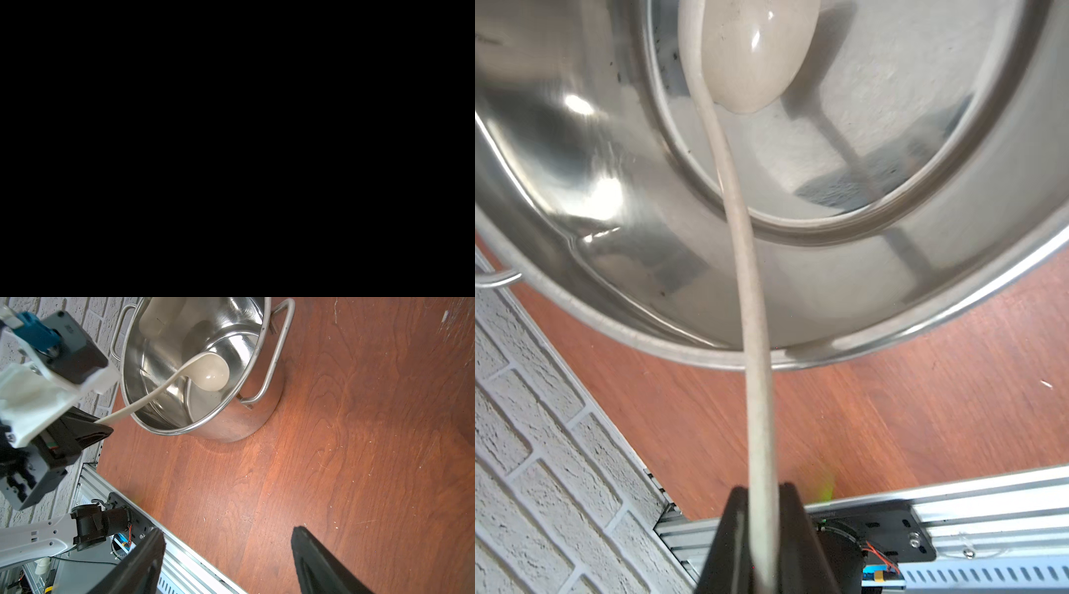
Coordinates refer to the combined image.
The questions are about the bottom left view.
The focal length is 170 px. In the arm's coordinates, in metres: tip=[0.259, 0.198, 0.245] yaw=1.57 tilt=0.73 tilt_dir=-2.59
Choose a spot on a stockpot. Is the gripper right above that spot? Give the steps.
Stockpot: pixel (226, 425)
Where the gripper would land: (284, 490)
Error right in the picture ≈ -0.069 m
Error up in the picture ≈ 0.097 m
Picture right, in the arm's axes = (cos(yaw), sin(yaw)) = (cos(1.57), sin(1.57)) = (0.001, 1.000)
Picture up, in the arm's axes = (-sin(yaw), cos(yaw)) = (-1.000, 0.001)
Move = error right × picture right + error up × picture up = -0.069 × (0.001, 1.000) + 0.097 × (-1.000, 0.001) = (-0.097, -0.069) m
Target = tip + move = (0.259, 0.198) + (-0.097, -0.069) = (0.162, 0.129) m
Length of the move = √((-0.097)² + (-0.069)²) = 0.119 m
Lined up (within 0.02 m)? 0.119 ≥ 0.02, so no
